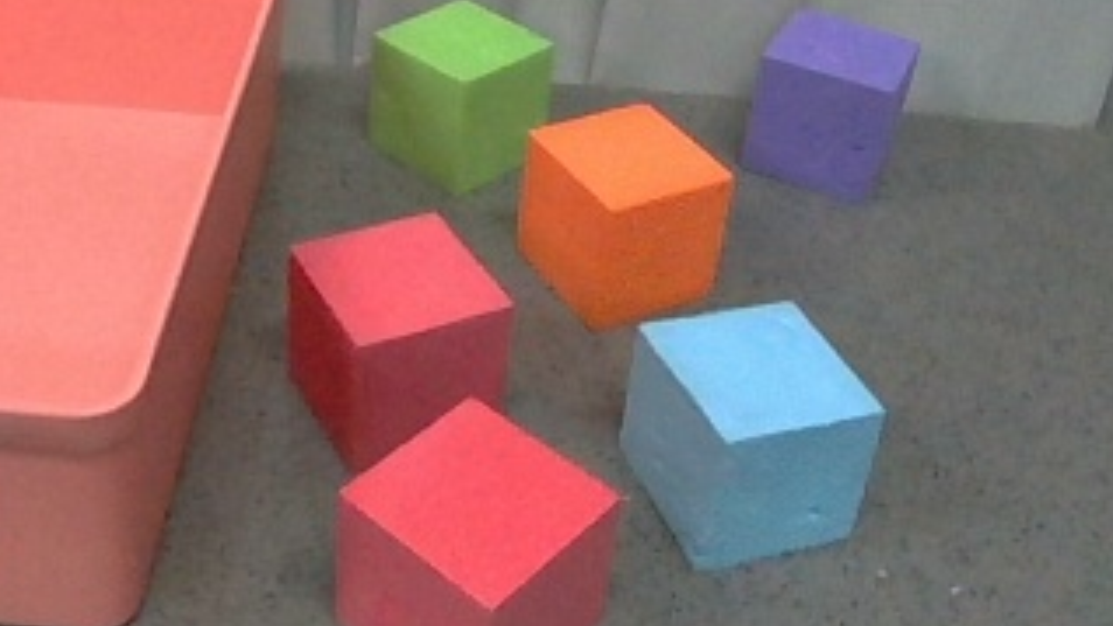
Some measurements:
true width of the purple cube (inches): 2.5
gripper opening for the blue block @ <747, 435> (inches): 3.5
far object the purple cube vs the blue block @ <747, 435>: purple cube
